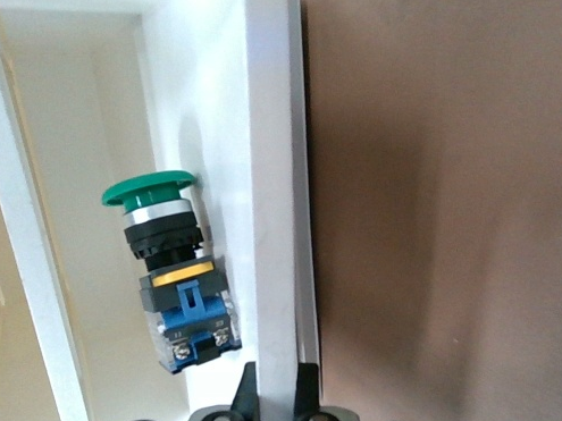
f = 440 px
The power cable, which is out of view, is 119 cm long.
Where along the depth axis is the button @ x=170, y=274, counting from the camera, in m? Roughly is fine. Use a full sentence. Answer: In this image, the depth of the button @ x=170, y=274 is roughly 0.19 m.
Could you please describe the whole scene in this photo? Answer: A push button with a green mushroom-shaped head, a black body and a blue part sits inside a white compartment. The compartment's white wall runs down the middle of the photo, with a plain brown surface to its right. Two black gripper fingertips are visible at the bottom edge, one on either side of the wall.
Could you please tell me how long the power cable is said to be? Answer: The power cable is said to be 119 cm long.
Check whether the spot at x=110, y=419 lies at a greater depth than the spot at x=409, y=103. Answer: Yes
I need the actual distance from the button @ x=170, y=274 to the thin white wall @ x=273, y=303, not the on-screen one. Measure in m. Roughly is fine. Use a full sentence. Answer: The distance separating the button @ x=170, y=274 and the thin white wall @ x=273, y=303 is roughly 0.08 m.
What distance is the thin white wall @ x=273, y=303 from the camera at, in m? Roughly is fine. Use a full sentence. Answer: The camera is separated from the thin white wall @ x=273, y=303 by 0.12 m.
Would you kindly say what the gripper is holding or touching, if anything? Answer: The gripper's fingers are on either side of the edge of a white wall and appear to be gripping it.
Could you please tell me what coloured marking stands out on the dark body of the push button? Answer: A yellow-orange stripe
